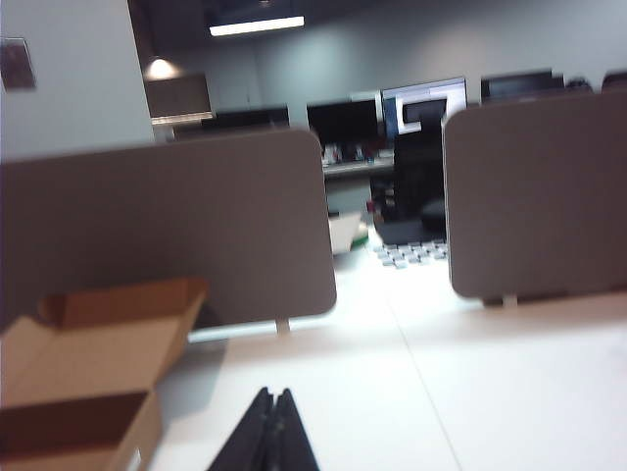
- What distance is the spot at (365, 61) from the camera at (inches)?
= 206.4
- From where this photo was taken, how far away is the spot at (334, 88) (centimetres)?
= 538.1
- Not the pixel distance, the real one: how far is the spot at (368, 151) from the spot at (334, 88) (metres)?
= 1.613
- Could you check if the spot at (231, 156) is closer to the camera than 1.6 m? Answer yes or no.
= yes
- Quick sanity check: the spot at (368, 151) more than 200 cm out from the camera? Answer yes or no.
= yes
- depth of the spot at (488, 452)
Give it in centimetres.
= 46.7
